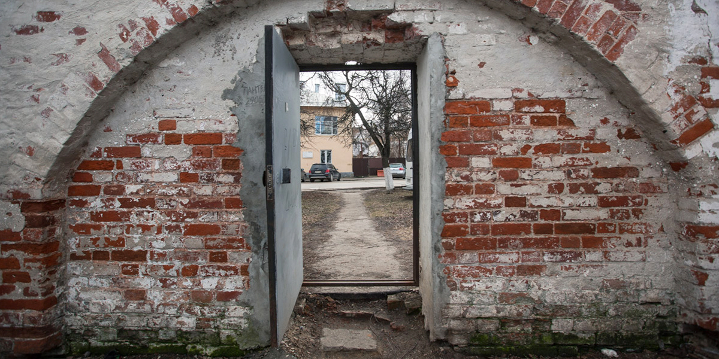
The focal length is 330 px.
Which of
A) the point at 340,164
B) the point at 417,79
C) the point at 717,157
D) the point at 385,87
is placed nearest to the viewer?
the point at 717,157

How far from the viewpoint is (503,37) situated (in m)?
2.20

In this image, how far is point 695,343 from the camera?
212 cm

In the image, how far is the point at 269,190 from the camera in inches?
75.9

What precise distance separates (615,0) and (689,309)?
1.99 metres

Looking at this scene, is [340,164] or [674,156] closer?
[674,156]

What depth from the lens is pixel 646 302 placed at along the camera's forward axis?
7.14 ft

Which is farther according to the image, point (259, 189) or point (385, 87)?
point (385, 87)

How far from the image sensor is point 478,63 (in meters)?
2.21

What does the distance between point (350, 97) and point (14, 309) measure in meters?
11.0

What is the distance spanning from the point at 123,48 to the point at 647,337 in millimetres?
3891

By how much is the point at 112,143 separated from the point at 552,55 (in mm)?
3024

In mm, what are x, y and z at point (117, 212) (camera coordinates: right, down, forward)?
(-1650, 222, 2260)

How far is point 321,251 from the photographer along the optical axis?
476 centimetres

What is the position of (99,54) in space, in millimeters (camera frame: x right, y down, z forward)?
(-1668, -804, 2127)

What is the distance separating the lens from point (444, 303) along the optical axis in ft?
7.28

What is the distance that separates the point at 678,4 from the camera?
2008 mm

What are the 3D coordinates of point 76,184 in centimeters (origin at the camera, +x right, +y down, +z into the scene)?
(-193, 3, 226)

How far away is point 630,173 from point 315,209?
7.61 m

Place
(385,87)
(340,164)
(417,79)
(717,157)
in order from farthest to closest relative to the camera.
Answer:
1. (340,164)
2. (385,87)
3. (417,79)
4. (717,157)

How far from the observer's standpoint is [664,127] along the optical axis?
200cm

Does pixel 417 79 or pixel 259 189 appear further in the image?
pixel 417 79

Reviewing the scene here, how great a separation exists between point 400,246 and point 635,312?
9.99ft
